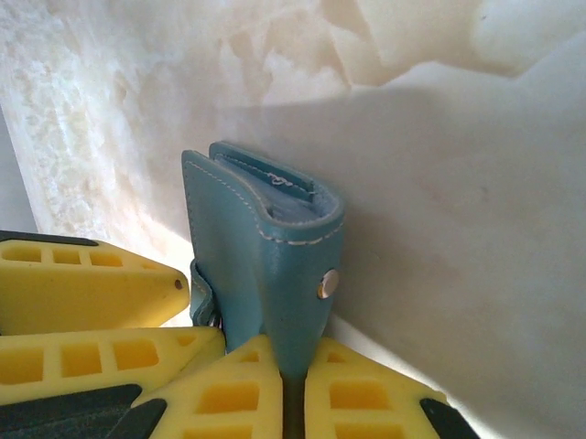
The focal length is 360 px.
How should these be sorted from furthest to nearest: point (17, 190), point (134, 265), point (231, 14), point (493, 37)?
1. point (17, 190)
2. point (134, 265)
3. point (231, 14)
4. point (493, 37)

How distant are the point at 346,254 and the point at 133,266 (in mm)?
76

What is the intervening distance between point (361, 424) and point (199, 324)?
0.07m

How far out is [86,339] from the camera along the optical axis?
8.2 centimetres

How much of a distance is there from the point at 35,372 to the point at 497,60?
10.6cm

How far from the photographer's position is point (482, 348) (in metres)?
0.08

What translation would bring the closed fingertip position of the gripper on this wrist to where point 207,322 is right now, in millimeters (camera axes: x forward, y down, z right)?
(20, -4, -28)

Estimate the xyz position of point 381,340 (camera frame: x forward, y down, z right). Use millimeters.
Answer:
(99, 32, 24)

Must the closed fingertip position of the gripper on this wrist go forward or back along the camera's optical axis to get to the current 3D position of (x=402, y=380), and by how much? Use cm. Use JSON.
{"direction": "back", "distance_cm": 2.5}

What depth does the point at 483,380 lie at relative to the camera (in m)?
0.08

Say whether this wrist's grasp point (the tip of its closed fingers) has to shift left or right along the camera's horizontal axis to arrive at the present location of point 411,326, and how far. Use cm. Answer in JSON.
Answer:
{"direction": "right", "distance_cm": 2.9}

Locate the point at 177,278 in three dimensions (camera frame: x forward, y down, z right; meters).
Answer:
(0.131, 0.020, -0.042)

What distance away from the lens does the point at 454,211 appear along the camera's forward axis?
7.4 centimetres

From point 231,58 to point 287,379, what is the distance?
92mm

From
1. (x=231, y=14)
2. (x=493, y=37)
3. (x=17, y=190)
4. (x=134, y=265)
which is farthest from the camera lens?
(x=17, y=190)

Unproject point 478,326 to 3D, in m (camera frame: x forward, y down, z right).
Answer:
(0.077, 0.022, 0.040)

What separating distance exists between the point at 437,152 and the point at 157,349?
7.9cm

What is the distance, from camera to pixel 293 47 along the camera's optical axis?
92 mm

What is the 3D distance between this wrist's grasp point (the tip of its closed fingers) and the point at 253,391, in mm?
25

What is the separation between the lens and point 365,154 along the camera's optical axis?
8.6 cm

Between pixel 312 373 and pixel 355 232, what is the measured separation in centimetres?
3.8

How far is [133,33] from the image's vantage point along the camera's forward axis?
0.15 metres

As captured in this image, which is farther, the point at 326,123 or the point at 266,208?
the point at 326,123

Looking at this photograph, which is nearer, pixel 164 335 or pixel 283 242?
pixel 283 242

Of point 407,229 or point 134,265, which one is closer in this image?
point 407,229

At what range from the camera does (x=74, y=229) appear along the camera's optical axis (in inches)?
12.73

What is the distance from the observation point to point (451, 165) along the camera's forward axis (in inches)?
2.85
